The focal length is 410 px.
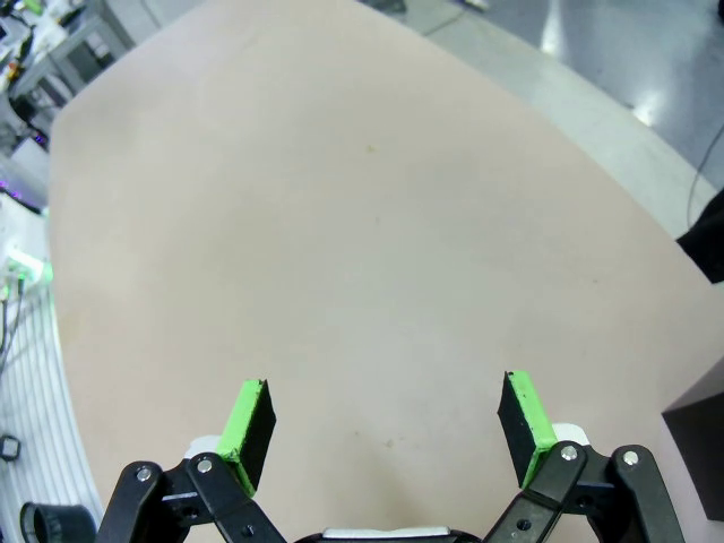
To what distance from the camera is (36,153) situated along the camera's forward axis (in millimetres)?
1651

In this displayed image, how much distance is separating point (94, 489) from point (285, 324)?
1.457 feet

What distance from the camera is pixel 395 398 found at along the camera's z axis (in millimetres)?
308

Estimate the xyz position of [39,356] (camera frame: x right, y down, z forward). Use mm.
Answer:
(-604, 143, 594)

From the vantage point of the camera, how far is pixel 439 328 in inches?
12.73

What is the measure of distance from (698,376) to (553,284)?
0.510 feet

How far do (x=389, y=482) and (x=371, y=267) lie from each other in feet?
0.59

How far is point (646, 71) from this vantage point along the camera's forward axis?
149.9 centimetres

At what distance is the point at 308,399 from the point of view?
1.059ft

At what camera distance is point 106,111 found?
1.976 ft

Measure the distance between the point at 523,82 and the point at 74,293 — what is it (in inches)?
72.89

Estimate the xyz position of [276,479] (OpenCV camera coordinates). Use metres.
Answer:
(-0.069, 0.160, 0.301)

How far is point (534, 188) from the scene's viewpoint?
0.35 meters

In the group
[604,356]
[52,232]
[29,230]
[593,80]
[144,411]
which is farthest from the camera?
[593,80]

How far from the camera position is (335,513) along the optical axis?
0.922ft

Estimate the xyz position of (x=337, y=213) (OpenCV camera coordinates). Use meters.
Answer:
(-0.023, -0.064, 0.389)

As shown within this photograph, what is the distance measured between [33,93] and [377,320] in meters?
2.31

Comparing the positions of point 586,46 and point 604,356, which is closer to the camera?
point 604,356

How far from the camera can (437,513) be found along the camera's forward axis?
26.6cm

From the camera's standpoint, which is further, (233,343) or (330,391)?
(233,343)

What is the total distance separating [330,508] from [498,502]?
12.6cm

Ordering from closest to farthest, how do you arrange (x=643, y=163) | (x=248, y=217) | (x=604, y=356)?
(x=604, y=356) → (x=248, y=217) → (x=643, y=163)

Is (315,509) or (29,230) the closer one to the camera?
(315,509)
